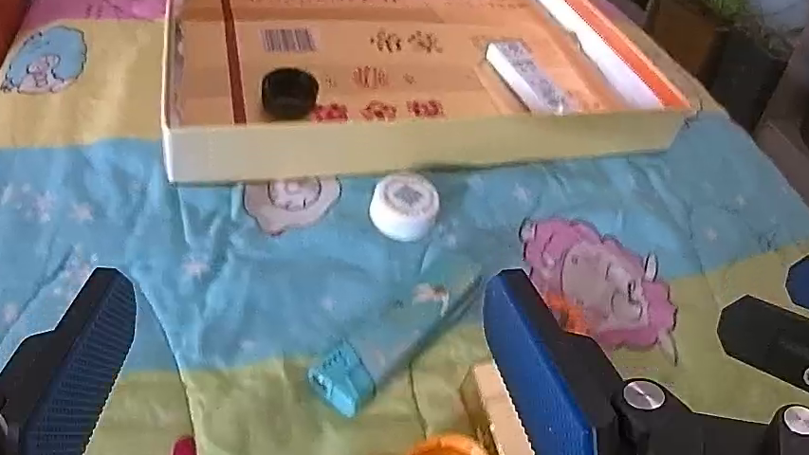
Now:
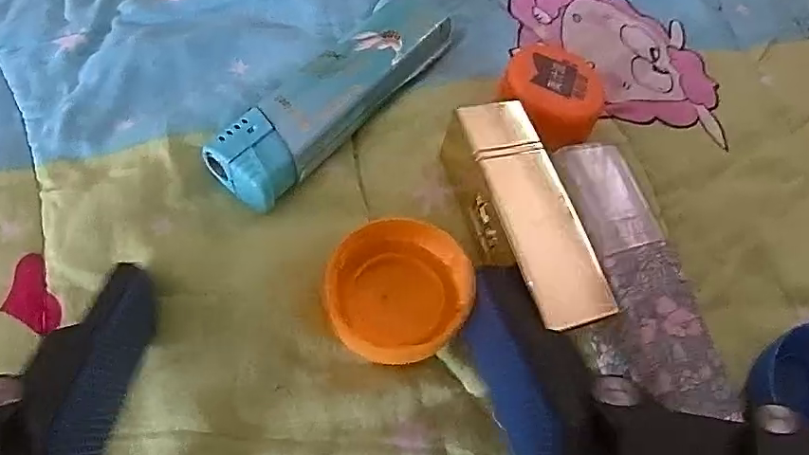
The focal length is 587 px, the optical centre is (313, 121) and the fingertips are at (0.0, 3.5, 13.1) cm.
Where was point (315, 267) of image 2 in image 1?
out of view
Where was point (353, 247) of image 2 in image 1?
[421, 451]
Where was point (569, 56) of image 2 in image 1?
[565, 297]
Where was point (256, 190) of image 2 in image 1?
[349, 403]
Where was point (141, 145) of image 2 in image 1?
[262, 362]
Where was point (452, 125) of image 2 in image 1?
[472, 371]
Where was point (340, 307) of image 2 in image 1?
out of view
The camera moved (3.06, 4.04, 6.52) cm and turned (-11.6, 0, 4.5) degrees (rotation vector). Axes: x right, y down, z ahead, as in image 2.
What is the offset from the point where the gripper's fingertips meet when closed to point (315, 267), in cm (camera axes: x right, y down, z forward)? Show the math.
Match in image 1: out of view, so can't triangulate
Depth by eye ≈ 12.8 cm
Right of the camera = (x - centre x) * depth / focal length = (315 - 313) * 12.8 / 587 = 0.0 cm
Down from the camera = (y - centre y) * depth / focal length = (267 - 121) * 12.8 / 587 = 3.2 cm
Offset = (right, down, depth) - fingertips = (0.0, 3.2, 12.8) - (0.0, 3.5, 13.1) = (0.0, -0.3, -0.3) cm
Between the fingers? yes
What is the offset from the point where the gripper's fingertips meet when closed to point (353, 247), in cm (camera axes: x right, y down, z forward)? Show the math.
Match in image 1: (421, 451)
Lens distortion: too large to triangulate
Depth by eye ≈ 11.9 cm
Right of the camera = (x - centre x) * depth / focal length = (353 - 313) * 11.9 / 587 = 0.8 cm
Down from the camera = (y - centre y) * depth / focal length = (247 - 121) * 11.9 / 587 = 2.6 cm
Offset = (right, down, depth) - fingertips = (0.8, 2.6, 11.9) - (0.0, 3.5, 13.1) = (0.8, -0.9, -1.2) cm
Between the fingers? maybe
